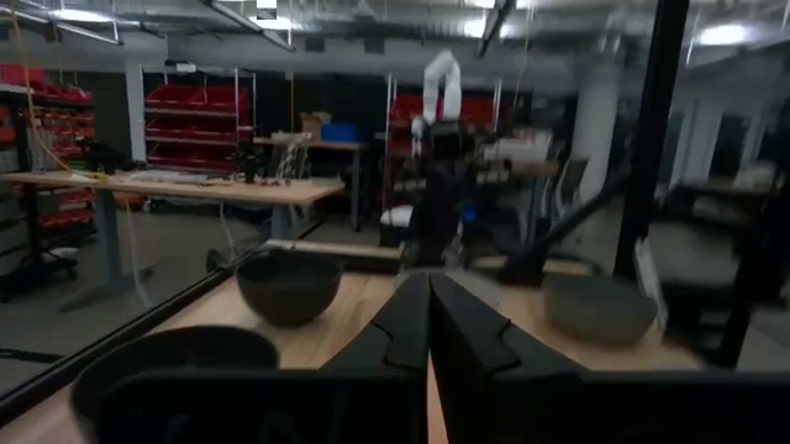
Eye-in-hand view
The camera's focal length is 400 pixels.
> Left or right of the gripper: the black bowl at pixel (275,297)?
Left, I think.
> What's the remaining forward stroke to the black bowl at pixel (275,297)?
13.9 in from the fingertips.
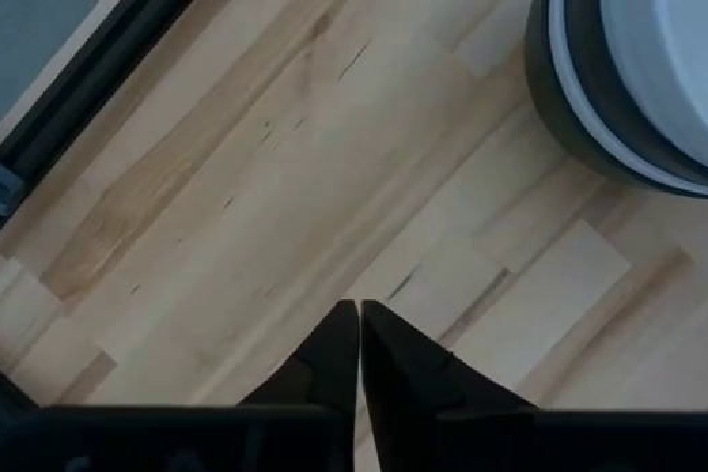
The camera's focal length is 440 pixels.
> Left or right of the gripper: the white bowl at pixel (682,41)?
Right, I think.
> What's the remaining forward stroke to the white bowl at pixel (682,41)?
1.5 in from the fingertips.
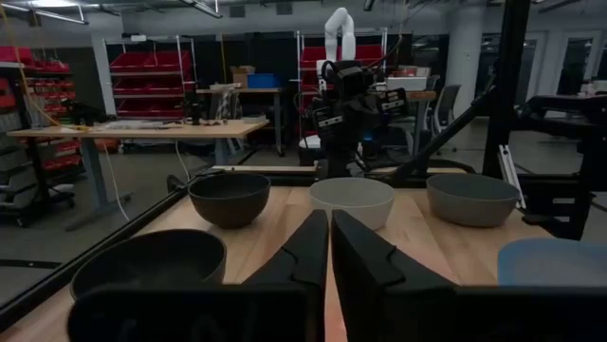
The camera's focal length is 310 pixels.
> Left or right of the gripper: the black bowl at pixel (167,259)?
Left, I think.
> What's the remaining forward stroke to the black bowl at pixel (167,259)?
9.1 in from the fingertips.
